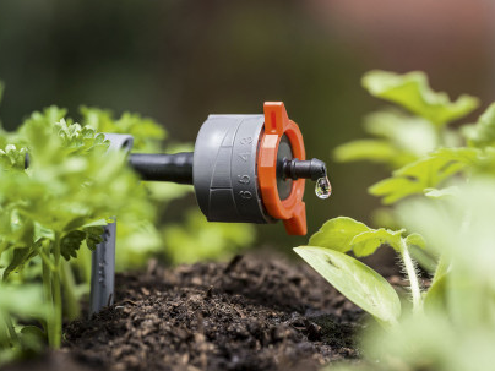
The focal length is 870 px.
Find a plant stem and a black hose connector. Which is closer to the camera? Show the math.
Plant stem: pixel (56, 294), depth ≈ 19.9 cm
Black hose connector: pixel (163, 167), depth ≈ 22.6 cm
Compare the depths: 19.9 < 22.6
Closer: plant stem
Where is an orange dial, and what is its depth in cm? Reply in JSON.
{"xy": [270, 169], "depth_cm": 21.2}
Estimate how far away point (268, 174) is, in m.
0.212
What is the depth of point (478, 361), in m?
0.148
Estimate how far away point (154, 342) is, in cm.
19.4
